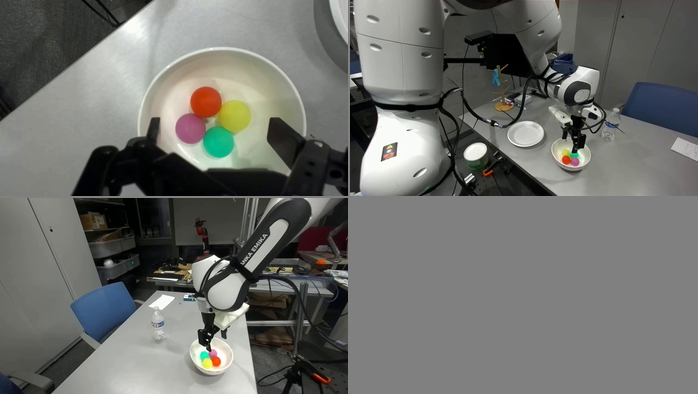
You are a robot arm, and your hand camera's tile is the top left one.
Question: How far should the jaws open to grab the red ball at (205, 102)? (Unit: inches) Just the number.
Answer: 1.5

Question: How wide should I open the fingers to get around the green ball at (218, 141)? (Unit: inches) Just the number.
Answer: 1.4

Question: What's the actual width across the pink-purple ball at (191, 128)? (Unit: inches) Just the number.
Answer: 1.5

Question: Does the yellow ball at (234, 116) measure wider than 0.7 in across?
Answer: Yes.

